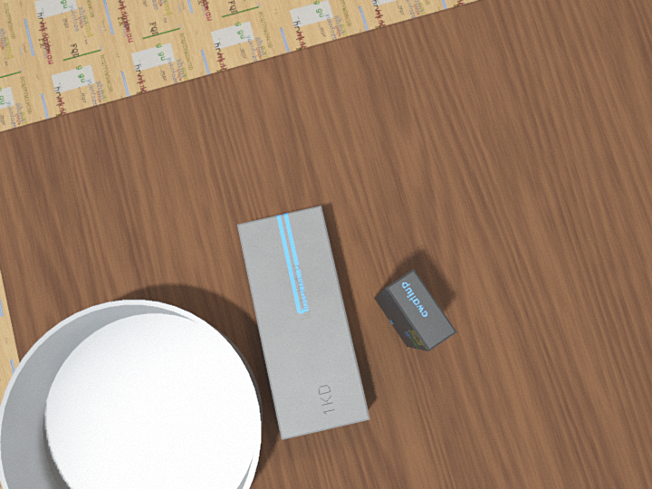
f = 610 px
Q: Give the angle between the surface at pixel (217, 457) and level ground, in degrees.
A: 0 deg
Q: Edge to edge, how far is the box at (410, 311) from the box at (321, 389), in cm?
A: 1.6cm
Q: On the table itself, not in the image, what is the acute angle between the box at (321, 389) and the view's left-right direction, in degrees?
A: 77 deg
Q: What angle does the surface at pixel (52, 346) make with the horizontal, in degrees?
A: 85 deg
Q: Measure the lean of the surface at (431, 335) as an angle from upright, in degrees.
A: 90 deg
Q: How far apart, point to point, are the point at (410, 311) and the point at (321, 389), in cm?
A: 6.6cm
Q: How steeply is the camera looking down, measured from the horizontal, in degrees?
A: 82 deg
